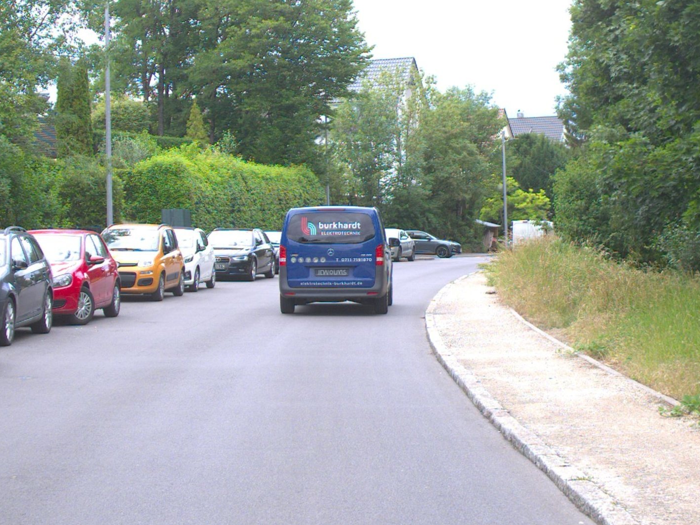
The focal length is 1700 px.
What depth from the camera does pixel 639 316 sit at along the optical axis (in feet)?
65.3

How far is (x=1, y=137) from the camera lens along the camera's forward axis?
35.0m

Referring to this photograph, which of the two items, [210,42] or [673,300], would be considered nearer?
[673,300]

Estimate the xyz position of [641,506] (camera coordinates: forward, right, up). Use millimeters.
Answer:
(9052, 1548, -1290)

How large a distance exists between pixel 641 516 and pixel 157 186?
152ft

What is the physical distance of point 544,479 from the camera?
10.5m

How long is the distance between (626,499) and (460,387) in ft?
23.6

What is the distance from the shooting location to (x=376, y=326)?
2612 cm

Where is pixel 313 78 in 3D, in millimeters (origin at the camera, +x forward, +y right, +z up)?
(74096, -1612, 8000)

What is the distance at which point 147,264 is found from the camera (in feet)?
110

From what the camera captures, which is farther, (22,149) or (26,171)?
(26,171)

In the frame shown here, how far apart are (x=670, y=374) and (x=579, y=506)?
5688 mm

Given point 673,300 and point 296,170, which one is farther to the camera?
point 296,170

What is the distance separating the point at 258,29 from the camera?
233 ft

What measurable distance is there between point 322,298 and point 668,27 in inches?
306

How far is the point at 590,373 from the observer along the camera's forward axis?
16.8 metres

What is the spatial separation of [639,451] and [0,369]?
8.57 m

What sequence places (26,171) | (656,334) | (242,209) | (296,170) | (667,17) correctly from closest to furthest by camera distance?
(656,334) < (667,17) < (26,171) < (242,209) < (296,170)

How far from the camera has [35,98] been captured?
35.9m

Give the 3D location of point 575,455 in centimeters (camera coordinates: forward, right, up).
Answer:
(1124, 149, -127)

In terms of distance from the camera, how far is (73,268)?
25777 millimetres

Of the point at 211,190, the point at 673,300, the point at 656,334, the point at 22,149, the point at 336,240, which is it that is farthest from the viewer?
the point at 211,190

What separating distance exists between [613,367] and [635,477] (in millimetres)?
6750
